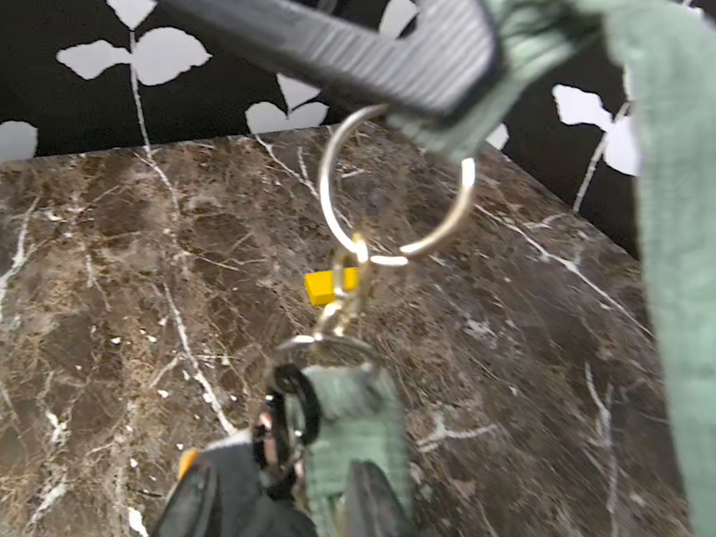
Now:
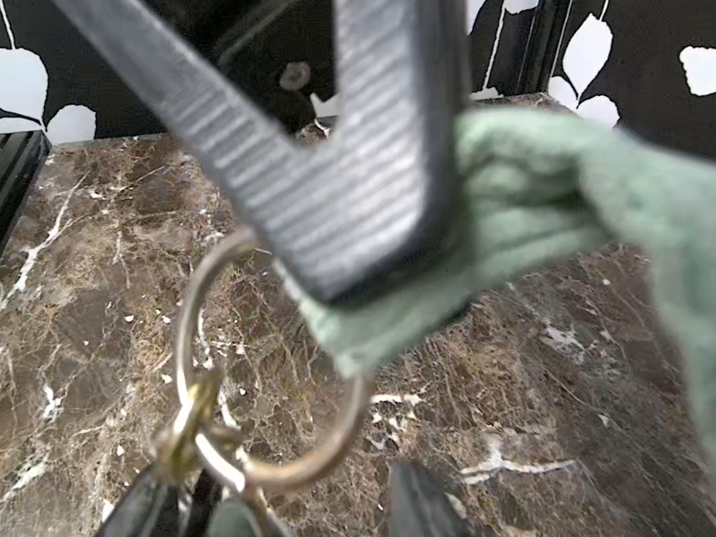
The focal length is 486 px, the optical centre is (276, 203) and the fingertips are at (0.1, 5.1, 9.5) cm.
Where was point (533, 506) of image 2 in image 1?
[471, 462]
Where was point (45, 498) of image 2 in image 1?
[72, 514]
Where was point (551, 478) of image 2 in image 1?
[481, 439]
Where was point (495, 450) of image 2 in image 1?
[439, 423]
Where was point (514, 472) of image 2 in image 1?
[454, 438]
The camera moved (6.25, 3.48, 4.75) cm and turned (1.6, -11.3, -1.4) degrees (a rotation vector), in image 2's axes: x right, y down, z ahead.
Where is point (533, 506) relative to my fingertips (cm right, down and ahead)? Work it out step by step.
In image 1: (471, 462)
Lens distortion: small
Corrected for the turn = (471, 462) rotated by (-1.6, 11.3, 1.4) degrees = (590, 516)
Parallax in x = 590 - 533 = 57 px
Pixels from centre = 590 - 276 = 314 px
Depth = (focal length · move right - pixels from centre · move ahead) / parallax = (486 · 6.25 - 314 · 4.75) / 57 = (3037.5 - 1491.5) / 57 = 1546 / 57 = 27.1 cm
Right of the camera ≈ 14.3 cm
Down from the camera ≈ 15.7 cm
Offset = (right, down, depth) - fingertips = (14.3, 15.7, 27.1) - (0.1, 5.1, 9.5) = (14.2, 10.6, 17.6) cm
Between the fingers? no
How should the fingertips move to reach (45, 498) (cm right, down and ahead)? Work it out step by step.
In image 1: (72, 514)
Lens distortion: small
Corrected for the turn = (72, 514) rotated by (-1.6, 11.3, 1.4) degrees = (168, 510)
Parallax in x = 168 - 45 = 123 px
Pixels from centre = 168 - 276 = -108 px
Depth = (focal length · move right - pixels from centre · move ahead) / parallax = (486 · 6.25 - (-108) · 4.75) / 123 = (3037.5 - (-513)) / 123 = 3550.5 / 123 = 28.9 cm
Right of the camera ≈ -13.8 cm
Down from the camera ≈ 16.4 cm
Offset = (right, down, depth) - fingertips = (-13.8, 16.4, 28.9) - (0.1, 5.1, 9.5) = (-13.9, 11.3, 19.4) cm
Between the fingers? no
